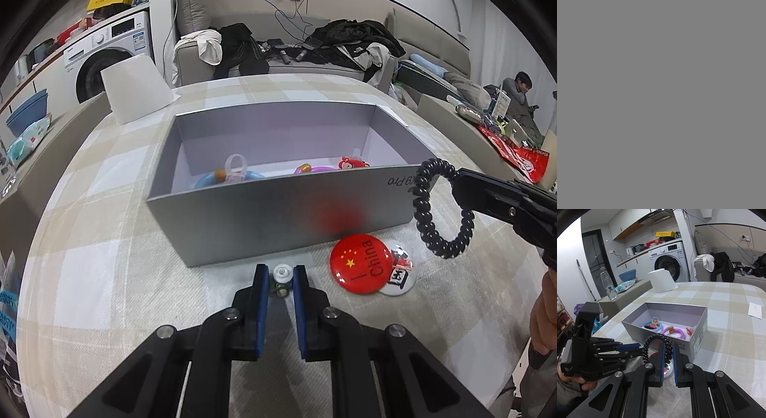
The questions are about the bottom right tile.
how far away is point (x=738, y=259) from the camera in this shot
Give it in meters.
1.00 m
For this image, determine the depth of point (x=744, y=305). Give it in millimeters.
244 mm
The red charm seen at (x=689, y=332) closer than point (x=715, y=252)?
yes
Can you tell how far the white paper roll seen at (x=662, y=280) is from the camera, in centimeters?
50 cm
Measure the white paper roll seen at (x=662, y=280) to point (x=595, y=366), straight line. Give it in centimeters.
47 cm
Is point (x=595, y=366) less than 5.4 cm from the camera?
no
